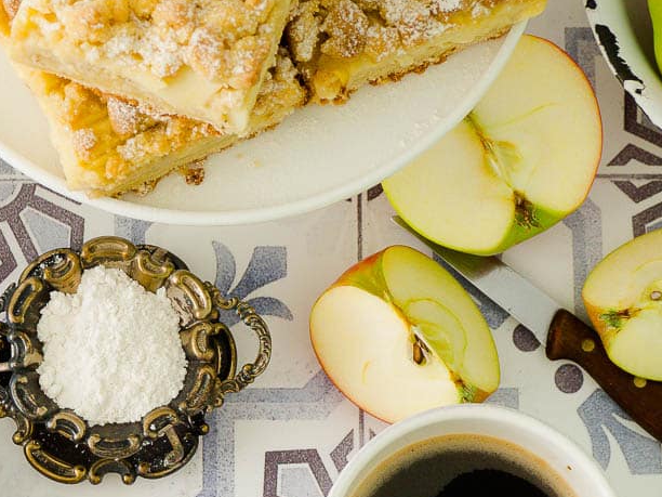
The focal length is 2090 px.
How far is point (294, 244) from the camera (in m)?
0.720
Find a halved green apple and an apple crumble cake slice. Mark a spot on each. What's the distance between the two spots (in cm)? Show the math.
Halved green apple: pixel (506, 157), depth: about 68.8 cm
Apple crumble cake slice: pixel (122, 123), depth: about 57.6 cm
Offset in the image plane: about 12.8 cm
Depth offset = 68.8 - 57.6 = 11.2 cm
Total distance = sqrt(offset in the image plane^2 + depth offset^2) = sqrt(12.8^2 + 11.2^2) = 17.0 cm
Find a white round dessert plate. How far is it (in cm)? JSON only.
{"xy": [229, 177], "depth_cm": 60.1}
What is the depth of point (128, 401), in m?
0.687
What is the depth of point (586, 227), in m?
0.716
